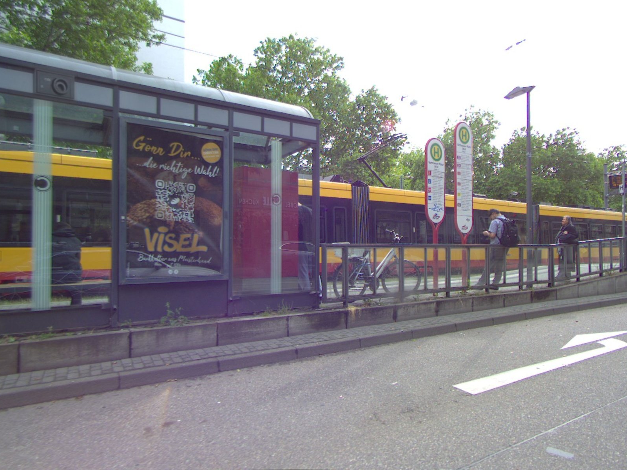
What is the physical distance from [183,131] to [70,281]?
2.16 metres

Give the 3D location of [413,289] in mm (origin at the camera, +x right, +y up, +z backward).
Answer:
(1749, -921, -6854)

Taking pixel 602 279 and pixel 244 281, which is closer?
pixel 244 281

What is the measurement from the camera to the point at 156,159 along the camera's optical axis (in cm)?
455

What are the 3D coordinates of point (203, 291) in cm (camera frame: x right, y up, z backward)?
(-139, -69, -483)

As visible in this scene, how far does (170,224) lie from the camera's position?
4.66m

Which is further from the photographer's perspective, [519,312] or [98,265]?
[98,265]

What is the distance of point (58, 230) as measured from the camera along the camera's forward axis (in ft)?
14.1

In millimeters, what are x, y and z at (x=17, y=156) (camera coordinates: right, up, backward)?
(-6569, 1678, -8302)

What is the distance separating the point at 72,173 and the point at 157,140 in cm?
580

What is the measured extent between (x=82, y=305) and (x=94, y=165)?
4.98 metres

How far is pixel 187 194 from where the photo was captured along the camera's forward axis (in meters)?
4.85

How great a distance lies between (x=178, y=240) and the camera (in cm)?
475

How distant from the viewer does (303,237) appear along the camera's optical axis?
611 cm

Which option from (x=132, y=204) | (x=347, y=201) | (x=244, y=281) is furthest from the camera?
(x=347, y=201)

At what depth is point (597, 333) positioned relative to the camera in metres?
6.31

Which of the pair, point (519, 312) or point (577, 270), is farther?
point (577, 270)

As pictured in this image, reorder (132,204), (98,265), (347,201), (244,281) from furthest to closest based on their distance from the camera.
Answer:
(347,201), (98,265), (244,281), (132,204)

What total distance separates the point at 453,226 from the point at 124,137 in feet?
19.8

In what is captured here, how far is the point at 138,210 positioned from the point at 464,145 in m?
6.42

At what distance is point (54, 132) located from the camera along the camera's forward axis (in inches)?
216

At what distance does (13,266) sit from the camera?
8.20 m

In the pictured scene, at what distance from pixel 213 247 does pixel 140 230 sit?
908mm
